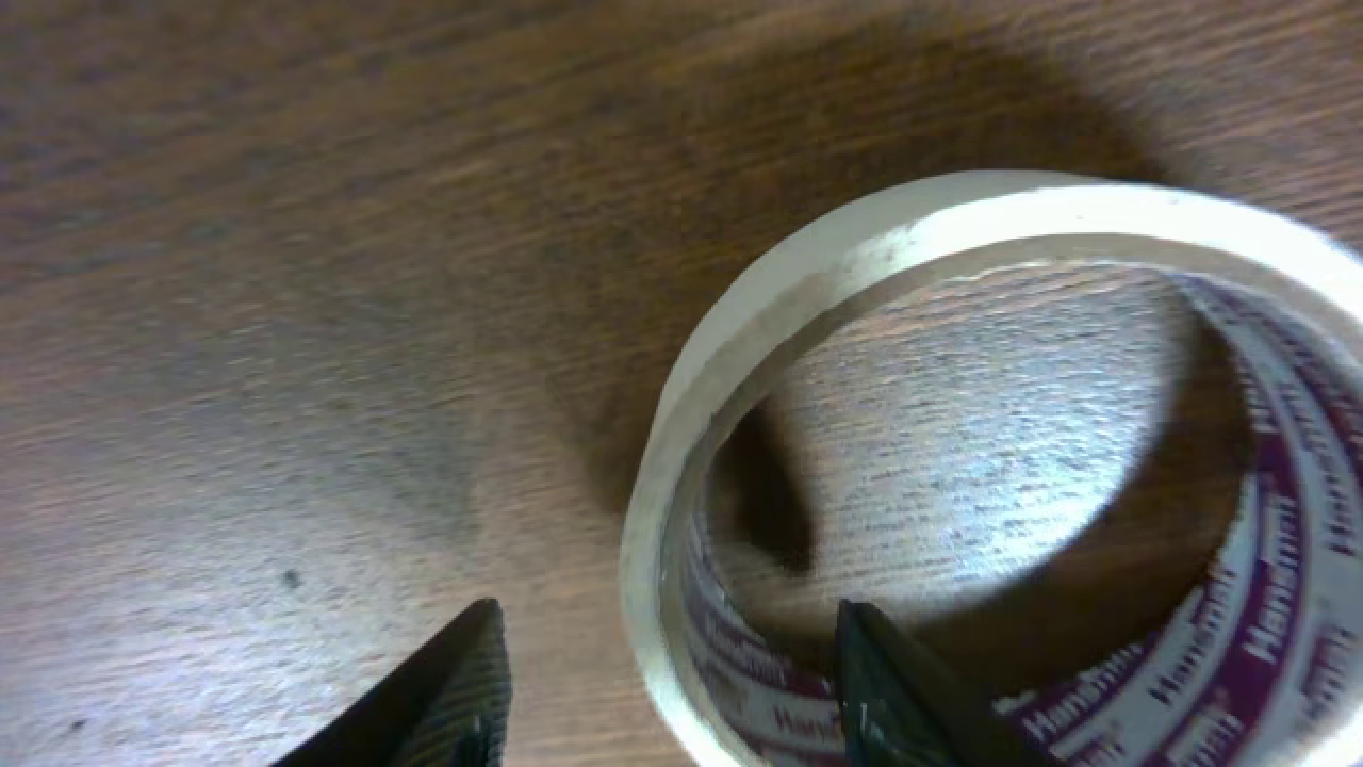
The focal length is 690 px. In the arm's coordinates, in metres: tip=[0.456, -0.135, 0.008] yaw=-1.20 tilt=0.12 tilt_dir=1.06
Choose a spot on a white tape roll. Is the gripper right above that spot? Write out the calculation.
White tape roll: pixel (1232, 689)
Where the gripper would land: (673, 635)
Error right in the picture ≈ 0.073 m
Error up in the picture ≈ -0.003 m
Picture right, in the arm's axes = (cos(yaw), sin(yaw)) = (cos(-1.20), sin(-1.20)) = (0.362, -0.932)
Picture up, in the arm's axes = (-sin(yaw), cos(yaw)) = (0.932, 0.362)
Move = error right · picture right + error up · picture up = 0.073 · (0.362, -0.932) + (-0.003) · (0.932, 0.362) = (0.024, -0.069) m
Goal = tip + move = (0.456, -0.135) + (0.024, -0.069) = (0.480, -0.204) m
Distance to move = √(0.024² + (-0.069)²) = 0.073 m
Lined up (within 0.02 m)? 0.073 ≥ 0.02, so no
